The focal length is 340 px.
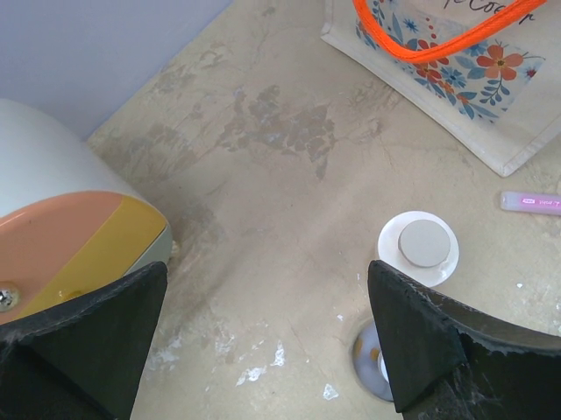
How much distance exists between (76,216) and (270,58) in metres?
0.39

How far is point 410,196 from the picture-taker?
1.452 feet

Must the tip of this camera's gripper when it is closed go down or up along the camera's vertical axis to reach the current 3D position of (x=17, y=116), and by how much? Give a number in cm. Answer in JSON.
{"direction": "up", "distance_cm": 11.6}

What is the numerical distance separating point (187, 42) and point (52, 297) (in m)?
0.46

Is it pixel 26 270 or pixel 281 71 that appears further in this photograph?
pixel 281 71

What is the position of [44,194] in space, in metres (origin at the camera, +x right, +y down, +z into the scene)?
(-0.180, -0.014, 0.253)

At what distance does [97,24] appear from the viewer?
18.03 inches

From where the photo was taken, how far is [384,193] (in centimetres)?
44.9

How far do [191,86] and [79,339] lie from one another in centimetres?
52.8

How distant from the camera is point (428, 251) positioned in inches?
10.74

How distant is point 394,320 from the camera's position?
0.375 ft

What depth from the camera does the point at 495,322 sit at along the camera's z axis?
8.2 centimetres

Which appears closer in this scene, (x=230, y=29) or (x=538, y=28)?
(x=538, y=28)

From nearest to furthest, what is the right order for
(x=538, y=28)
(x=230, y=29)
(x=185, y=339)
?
(x=538, y=28)
(x=185, y=339)
(x=230, y=29)

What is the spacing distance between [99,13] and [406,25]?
39.5cm

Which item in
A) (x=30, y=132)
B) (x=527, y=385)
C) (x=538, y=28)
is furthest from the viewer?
(x=30, y=132)

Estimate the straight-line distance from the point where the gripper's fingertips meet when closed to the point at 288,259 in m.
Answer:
0.30

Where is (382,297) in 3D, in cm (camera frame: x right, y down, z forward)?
(3.7, 3.2, 12.8)

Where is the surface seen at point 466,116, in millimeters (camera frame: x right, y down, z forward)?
(238, -126, 442)

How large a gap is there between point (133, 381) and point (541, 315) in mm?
437

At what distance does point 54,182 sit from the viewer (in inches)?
10.50

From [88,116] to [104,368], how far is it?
54.3cm

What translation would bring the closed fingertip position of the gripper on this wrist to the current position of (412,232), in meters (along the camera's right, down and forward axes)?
(0.113, -0.009, 0.131)

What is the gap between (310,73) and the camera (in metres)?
0.52

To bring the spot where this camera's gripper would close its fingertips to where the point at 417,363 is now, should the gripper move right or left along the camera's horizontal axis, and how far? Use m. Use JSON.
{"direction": "right", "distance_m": 0.046}

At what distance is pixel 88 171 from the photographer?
1.005 feet

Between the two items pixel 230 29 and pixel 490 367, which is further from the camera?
pixel 230 29
